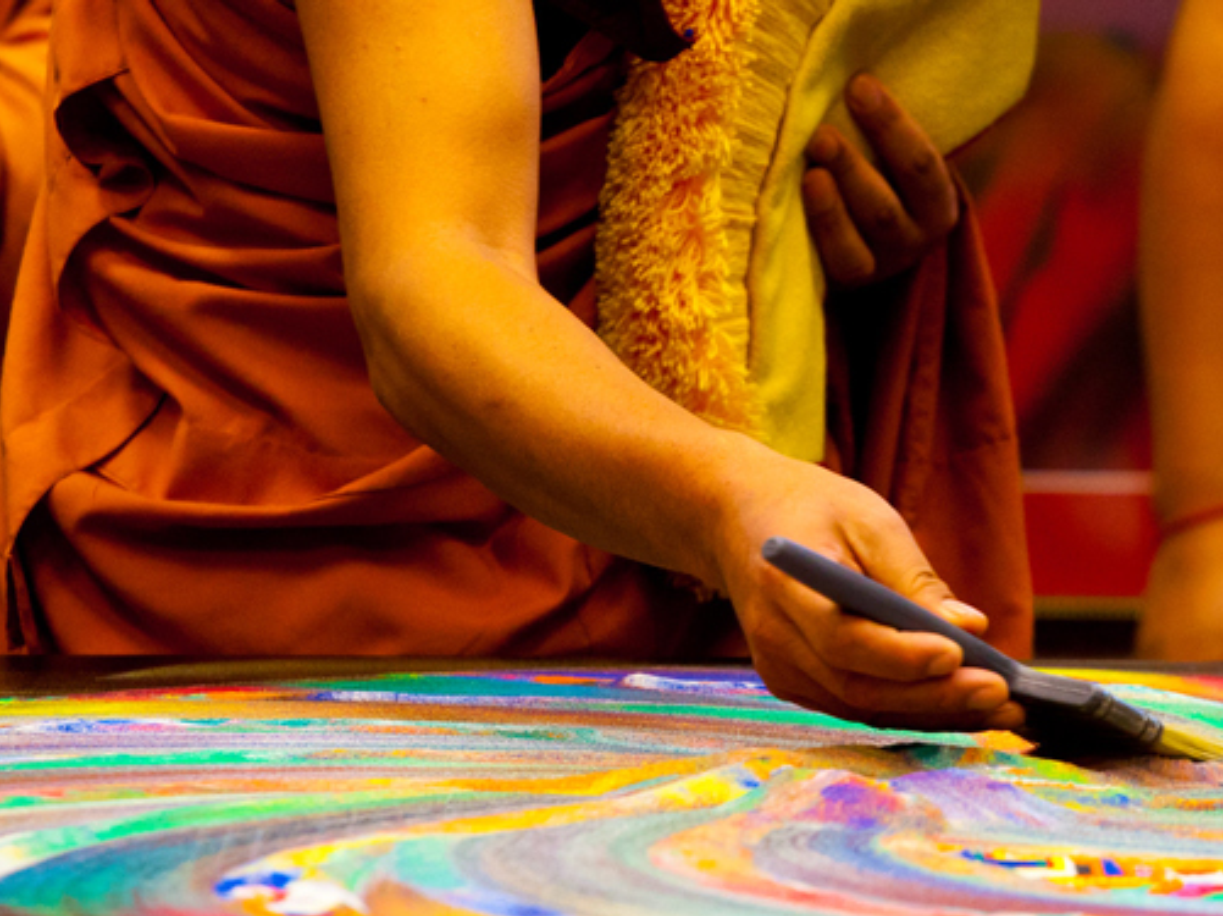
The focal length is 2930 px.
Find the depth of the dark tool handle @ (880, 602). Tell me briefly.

Looks like 107cm.

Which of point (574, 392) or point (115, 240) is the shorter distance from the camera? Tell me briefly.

Closer: point (574, 392)

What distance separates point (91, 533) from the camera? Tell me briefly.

It's roughly 143cm from the lens.

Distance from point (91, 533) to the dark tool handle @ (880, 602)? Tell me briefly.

Roughly 53cm in a straight line.

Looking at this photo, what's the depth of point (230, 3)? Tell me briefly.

139cm from the camera.

